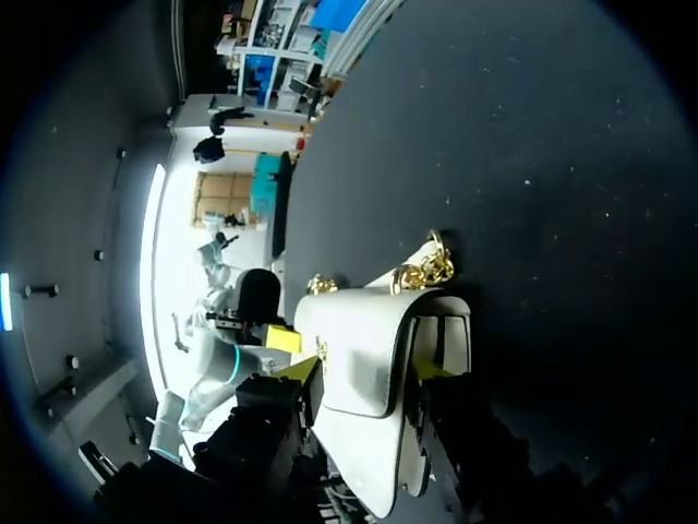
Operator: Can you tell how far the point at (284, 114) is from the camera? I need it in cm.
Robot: 273.4cm
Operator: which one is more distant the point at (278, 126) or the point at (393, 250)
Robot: the point at (278, 126)
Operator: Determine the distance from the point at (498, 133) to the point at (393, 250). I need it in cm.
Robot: 11.2cm
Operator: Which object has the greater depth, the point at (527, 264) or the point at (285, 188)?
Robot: the point at (285, 188)
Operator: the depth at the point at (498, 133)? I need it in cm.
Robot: 8.7cm
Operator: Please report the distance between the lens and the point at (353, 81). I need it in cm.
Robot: 27.4cm
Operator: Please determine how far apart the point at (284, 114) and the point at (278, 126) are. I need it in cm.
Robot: 23.3cm
